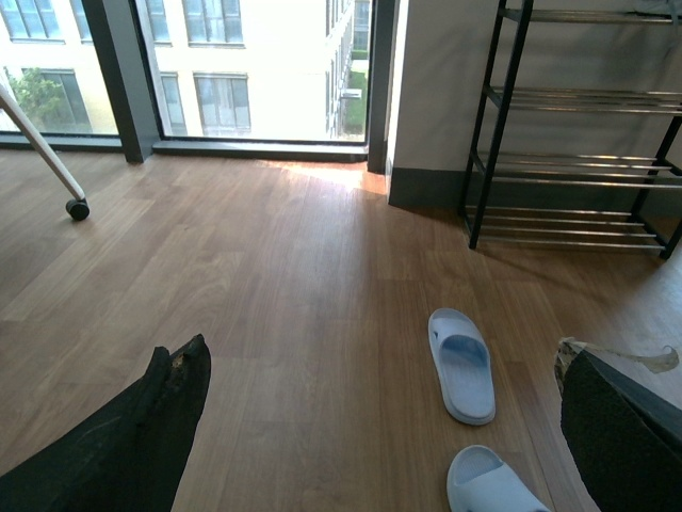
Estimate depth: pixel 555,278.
It's about 38.2 inches away.
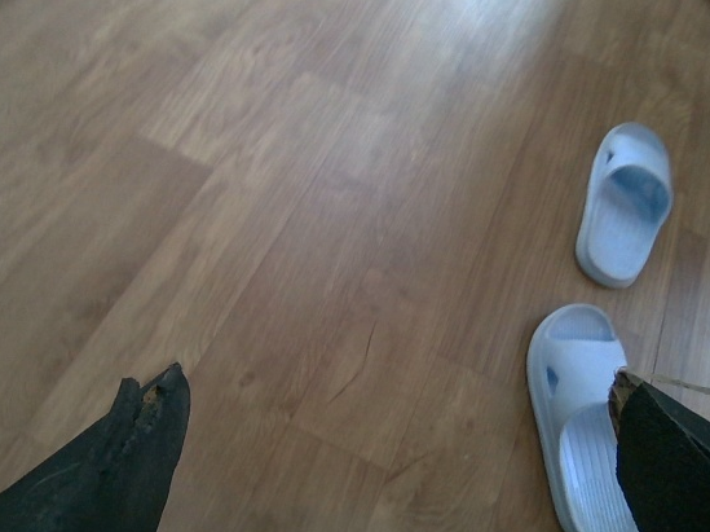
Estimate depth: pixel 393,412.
It's about 19.8 inches away.
